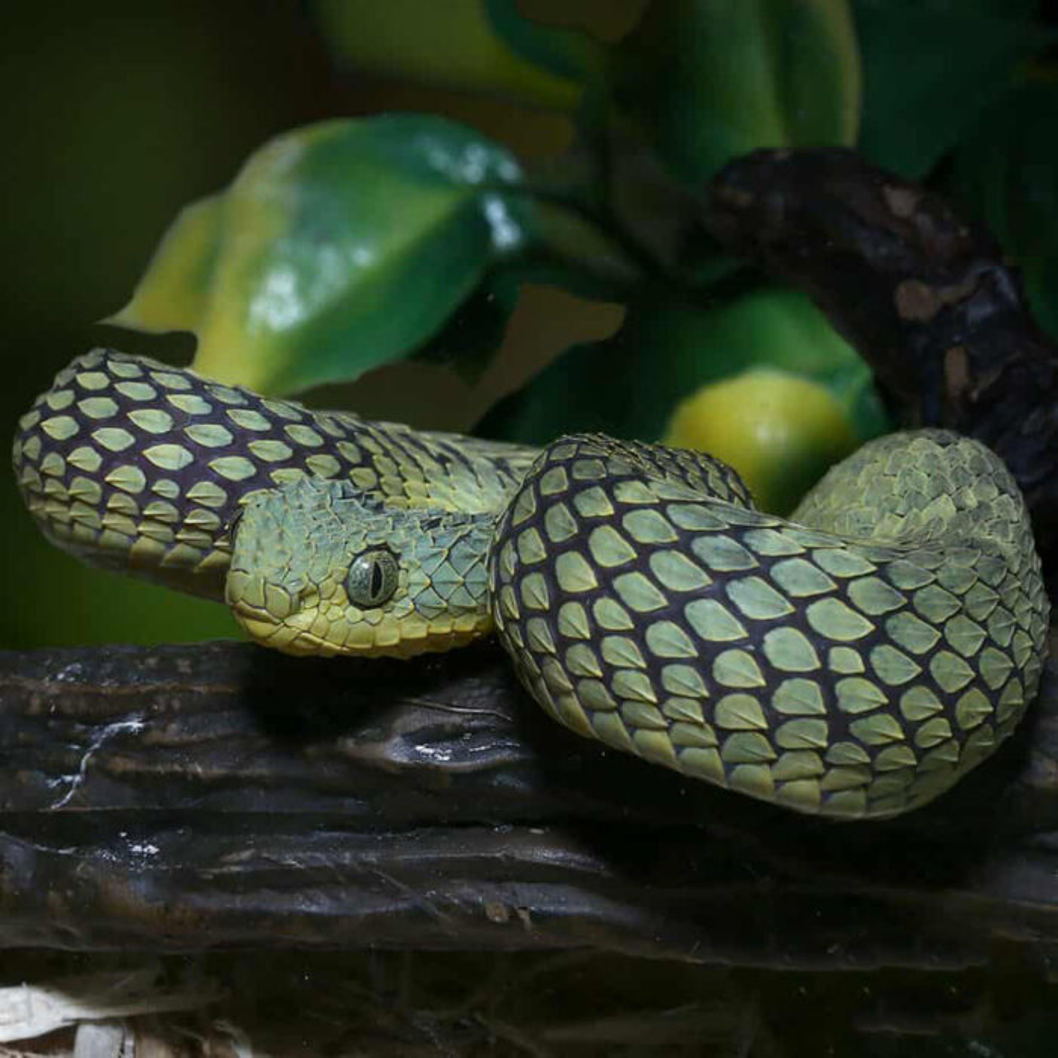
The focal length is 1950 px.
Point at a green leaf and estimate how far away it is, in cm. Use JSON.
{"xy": [363, 256], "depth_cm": 24.3}
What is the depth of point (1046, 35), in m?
0.247
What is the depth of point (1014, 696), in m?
0.154
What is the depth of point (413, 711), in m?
0.172
